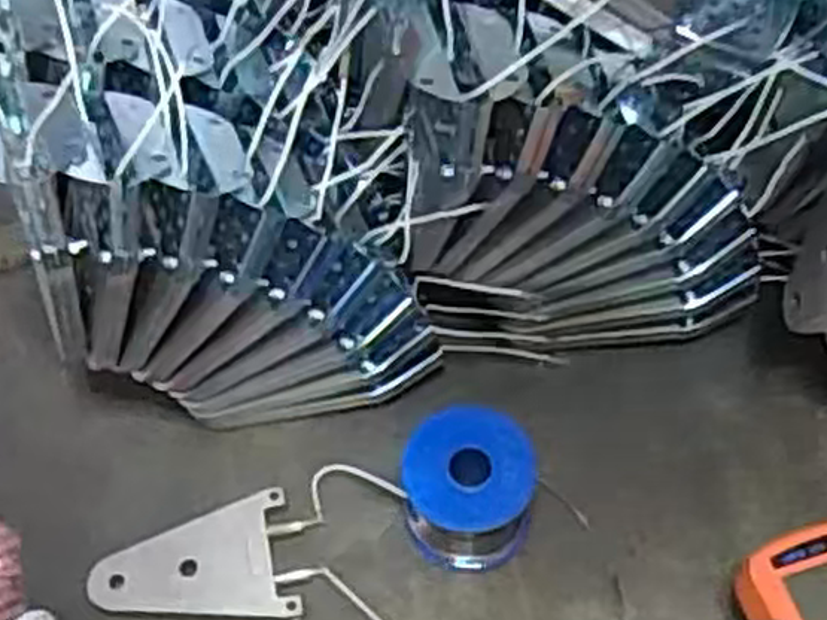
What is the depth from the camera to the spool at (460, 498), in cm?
54.8
